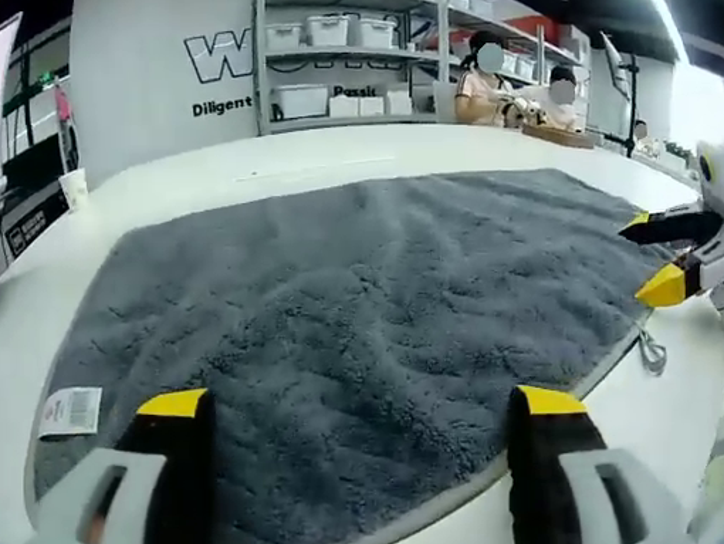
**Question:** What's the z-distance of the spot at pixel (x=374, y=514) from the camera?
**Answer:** 2.9 in

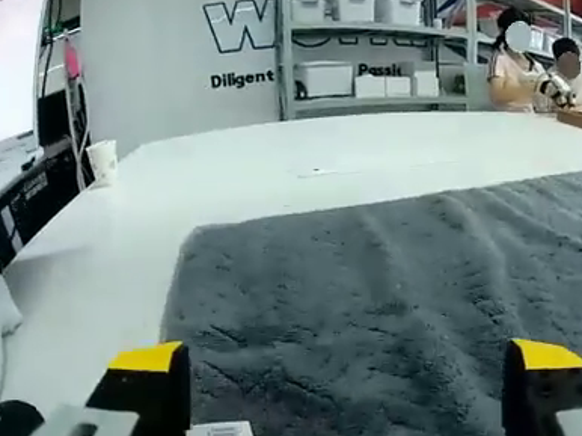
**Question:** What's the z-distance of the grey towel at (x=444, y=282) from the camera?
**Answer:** 8.6 in

